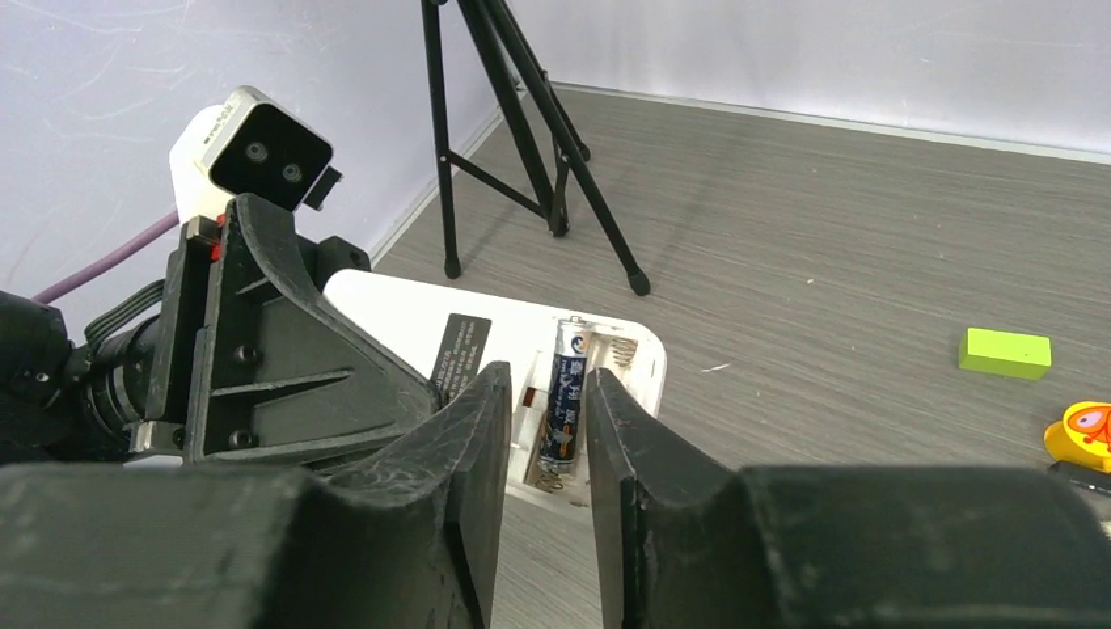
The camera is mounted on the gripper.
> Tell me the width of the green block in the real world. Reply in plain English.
Probably around 3.2 cm.
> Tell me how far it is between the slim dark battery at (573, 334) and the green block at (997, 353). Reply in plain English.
About 41.2 cm, straight-line.
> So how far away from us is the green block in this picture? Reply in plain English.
The camera is 41.3 cm from the green block.
